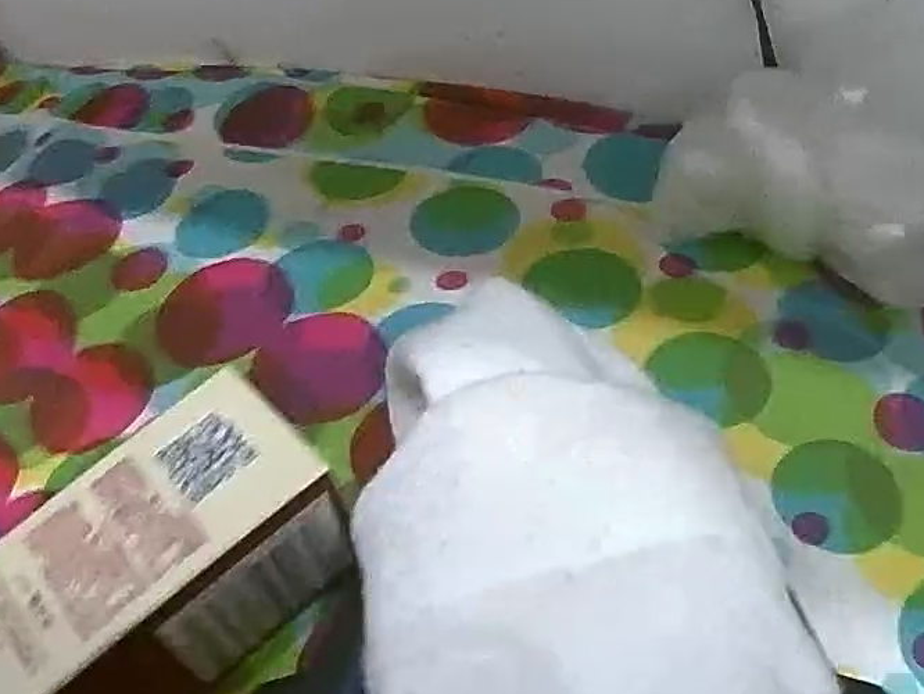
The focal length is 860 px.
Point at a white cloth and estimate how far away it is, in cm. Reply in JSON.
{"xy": [583, 633], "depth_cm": 9.2}
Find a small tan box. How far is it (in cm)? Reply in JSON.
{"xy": [97, 621], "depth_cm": 9.8}
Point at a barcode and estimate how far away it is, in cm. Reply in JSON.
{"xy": [212, 451], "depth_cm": 11.5}
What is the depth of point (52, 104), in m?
0.232
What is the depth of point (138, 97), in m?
0.230
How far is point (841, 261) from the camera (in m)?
0.169
